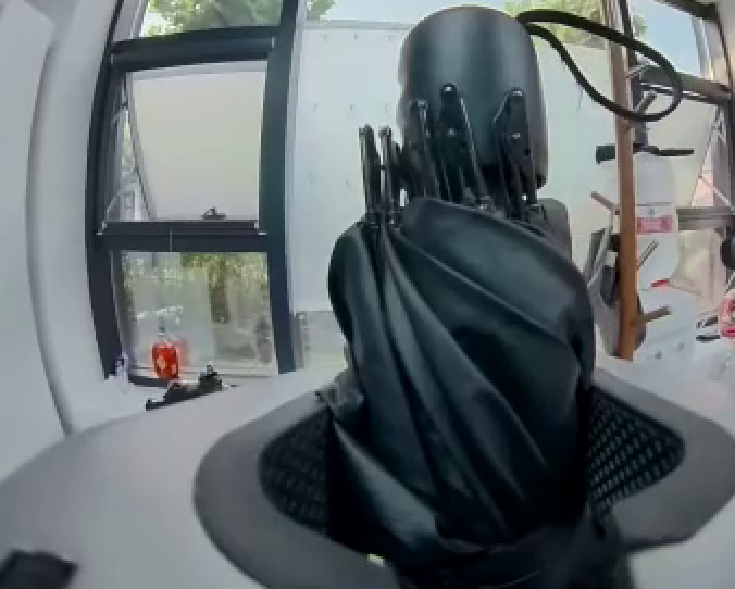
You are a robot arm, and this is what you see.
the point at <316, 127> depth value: 4 feet
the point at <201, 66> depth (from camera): 4 feet
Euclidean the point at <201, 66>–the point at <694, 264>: 10 feet
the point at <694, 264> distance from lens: 5 feet
